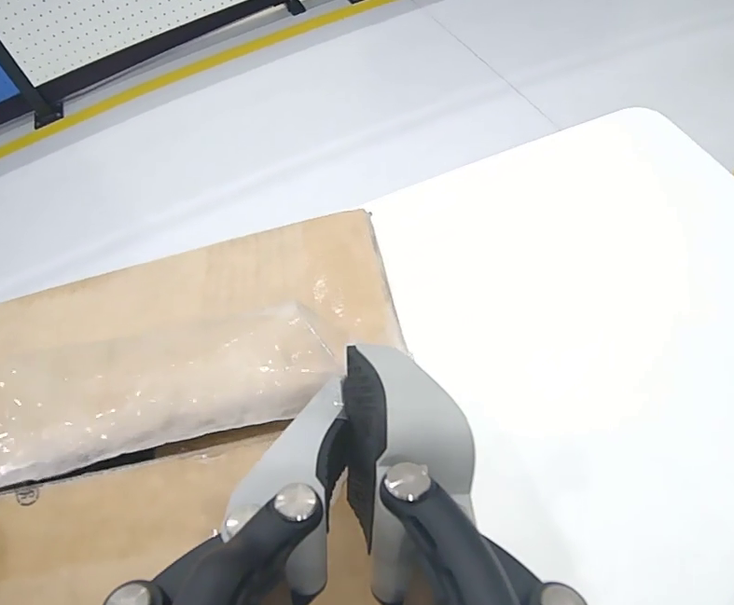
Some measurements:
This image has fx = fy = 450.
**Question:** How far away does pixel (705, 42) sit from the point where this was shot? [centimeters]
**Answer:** About 166.6 cm.

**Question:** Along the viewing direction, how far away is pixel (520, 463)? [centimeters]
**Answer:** It's 30.7 cm away.

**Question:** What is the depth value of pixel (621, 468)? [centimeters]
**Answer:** Around 29.6 cm.

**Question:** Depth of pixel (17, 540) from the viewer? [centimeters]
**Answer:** I'd estimate 14.8 cm.

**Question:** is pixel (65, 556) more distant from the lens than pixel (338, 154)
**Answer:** no

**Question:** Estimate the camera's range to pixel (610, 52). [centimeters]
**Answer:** The depth is 168.8 cm.

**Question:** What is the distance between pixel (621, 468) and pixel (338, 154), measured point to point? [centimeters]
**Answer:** Estimated: 139.7 cm.

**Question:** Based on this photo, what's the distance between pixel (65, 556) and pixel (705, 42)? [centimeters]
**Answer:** Straight line: 226.4 cm.

